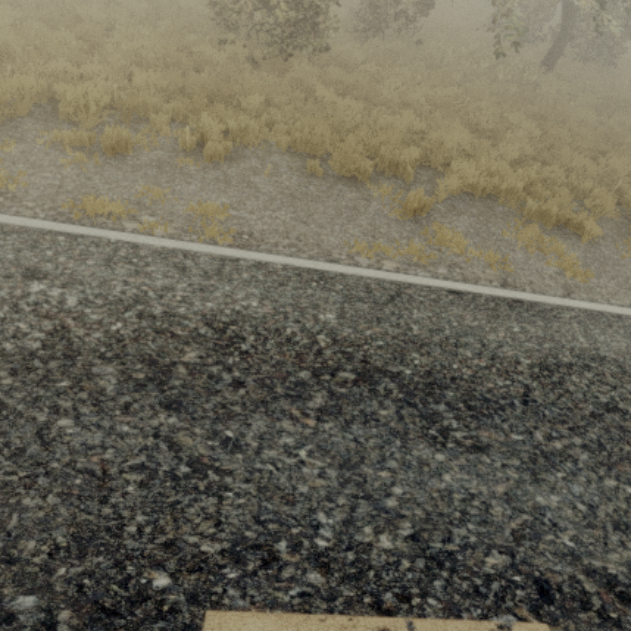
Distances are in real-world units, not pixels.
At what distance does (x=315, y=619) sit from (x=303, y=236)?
4359 mm

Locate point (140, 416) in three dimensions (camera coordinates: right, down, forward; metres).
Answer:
(-1.35, 0.76, 3.67)

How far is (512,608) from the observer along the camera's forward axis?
3.42 metres

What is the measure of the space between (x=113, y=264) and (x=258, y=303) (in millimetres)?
1576

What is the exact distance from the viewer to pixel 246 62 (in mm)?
10474

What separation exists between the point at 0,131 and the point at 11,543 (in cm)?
596

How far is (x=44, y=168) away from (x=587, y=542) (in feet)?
23.3

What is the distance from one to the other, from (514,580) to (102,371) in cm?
342

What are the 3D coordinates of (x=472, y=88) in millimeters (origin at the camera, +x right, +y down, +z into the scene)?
(4124, -5980, 11976)

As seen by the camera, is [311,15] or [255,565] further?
[311,15]

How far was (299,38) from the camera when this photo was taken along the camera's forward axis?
10884 millimetres

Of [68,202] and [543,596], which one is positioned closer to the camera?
[543,596]

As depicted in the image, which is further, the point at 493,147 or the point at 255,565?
the point at 493,147

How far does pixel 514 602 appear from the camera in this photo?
3453 mm

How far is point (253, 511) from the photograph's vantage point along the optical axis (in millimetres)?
3413

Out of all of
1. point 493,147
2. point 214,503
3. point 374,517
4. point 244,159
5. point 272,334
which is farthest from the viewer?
point 493,147

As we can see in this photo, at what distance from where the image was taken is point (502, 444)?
171 inches

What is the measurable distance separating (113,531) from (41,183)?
4652 millimetres

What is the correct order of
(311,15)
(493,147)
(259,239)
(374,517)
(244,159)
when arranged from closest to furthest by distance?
(374,517) < (259,239) < (244,159) < (493,147) < (311,15)

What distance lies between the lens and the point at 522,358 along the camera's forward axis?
529 centimetres

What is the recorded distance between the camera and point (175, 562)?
3.08 meters

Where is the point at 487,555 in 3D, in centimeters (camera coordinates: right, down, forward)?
(122, 168, 363)

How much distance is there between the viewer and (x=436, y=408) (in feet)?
14.7
